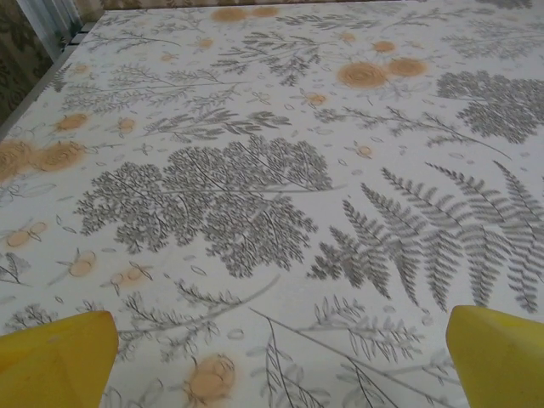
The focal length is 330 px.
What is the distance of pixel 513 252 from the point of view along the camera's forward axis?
17.0 centimetres

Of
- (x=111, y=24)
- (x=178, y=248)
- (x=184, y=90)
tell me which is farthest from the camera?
(x=111, y=24)

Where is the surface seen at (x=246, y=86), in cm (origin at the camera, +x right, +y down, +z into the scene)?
(-2.4, -9.8, 27.5)

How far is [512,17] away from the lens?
1.099 ft

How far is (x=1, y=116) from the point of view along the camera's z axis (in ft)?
1.086

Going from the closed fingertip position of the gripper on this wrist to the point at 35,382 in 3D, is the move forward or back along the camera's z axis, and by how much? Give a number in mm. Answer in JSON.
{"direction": "back", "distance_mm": 28}

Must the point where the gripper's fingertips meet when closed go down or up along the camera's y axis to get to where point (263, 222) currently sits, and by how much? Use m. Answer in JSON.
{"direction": "up", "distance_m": 0.024}

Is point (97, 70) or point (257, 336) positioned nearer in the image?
point (257, 336)

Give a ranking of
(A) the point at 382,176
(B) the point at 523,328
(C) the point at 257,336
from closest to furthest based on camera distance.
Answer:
(B) the point at 523,328 < (C) the point at 257,336 < (A) the point at 382,176

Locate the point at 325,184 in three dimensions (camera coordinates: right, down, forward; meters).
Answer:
(0.031, -0.013, 0.204)

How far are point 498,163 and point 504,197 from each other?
2.9cm

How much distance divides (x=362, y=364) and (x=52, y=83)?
1.085 ft

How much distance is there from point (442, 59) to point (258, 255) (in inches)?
9.82

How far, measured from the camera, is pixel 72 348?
7.7 cm

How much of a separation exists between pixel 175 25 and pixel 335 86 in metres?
0.204

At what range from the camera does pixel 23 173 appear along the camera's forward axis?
22.1 cm

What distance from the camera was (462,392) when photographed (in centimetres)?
13.2

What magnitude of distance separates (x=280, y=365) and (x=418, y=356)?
0.059 meters

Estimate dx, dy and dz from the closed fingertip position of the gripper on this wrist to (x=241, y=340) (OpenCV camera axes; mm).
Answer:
(-17, 27, 55)

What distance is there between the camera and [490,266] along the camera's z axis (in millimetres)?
165

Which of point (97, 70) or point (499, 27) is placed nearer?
point (97, 70)

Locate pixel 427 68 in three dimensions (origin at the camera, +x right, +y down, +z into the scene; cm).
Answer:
(13.1, -11.7, 28.2)

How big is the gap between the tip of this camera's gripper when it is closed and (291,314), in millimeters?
64

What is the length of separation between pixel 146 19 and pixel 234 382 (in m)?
0.383

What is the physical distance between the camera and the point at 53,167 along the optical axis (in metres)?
0.224

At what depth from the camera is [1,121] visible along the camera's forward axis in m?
0.327

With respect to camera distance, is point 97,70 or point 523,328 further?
point 97,70
